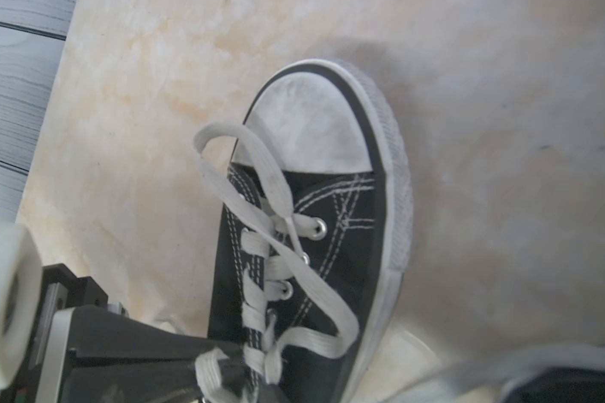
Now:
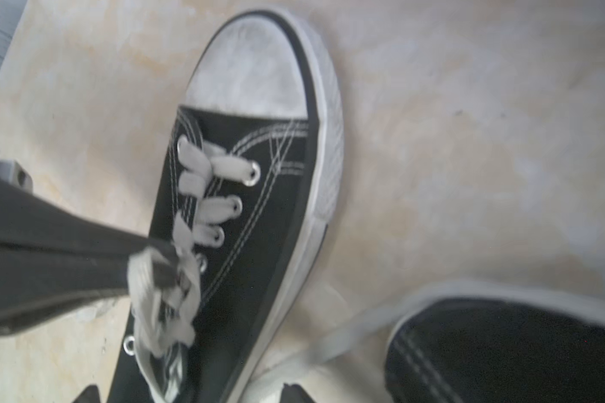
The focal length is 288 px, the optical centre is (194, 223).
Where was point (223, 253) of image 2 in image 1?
[293, 306]
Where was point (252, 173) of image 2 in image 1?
[318, 228]
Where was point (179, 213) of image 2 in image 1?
[246, 273]
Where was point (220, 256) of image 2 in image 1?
[290, 308]
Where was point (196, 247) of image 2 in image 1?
[268, 304]
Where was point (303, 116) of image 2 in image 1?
[368, 169]
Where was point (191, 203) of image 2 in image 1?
[259, 263]
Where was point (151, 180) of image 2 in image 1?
[203, 224]
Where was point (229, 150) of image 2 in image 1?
[290, 207]
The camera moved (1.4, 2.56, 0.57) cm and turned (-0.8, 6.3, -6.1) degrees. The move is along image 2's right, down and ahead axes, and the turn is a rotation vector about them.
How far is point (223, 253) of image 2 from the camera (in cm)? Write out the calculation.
In image 1: (293, 306)
Lens distortion: small
With the camera's turn undone = (293, 306) rotated by (0.8, -6.3, 6.1) degrees = (250, 307)
Parallax in y = 307 − 253 = 54 px
Pixels from centre = 307 − 223 = 84 px
Depth = (focal length × move down − pixels from centre × move ahead) / parallax = (288 × 2.56 − 84 × 0.57) / 54 = (737.28 − 47.88) / 54 = 689.4 / 54 = 12.8 cm
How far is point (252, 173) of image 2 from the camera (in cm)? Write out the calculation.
In image 1: (318, 228)
Lens distortion: small
With the camera's turn undone = (318, 228) rotated by (0.8, -6.3, 6.1) degrees = (281, 235)
Parallax in y = 235 − 173 = 62 px
Pixels from centre = 235 − 223 = 12 px
Depth = (focal length × move down − pixels from centre × move ahead) / parallax = (288 × 2.56 − 12 × 0.57) / 62 = (737.28 − 6.84) / 62 = 730.44 / 62 = 11.8 cm
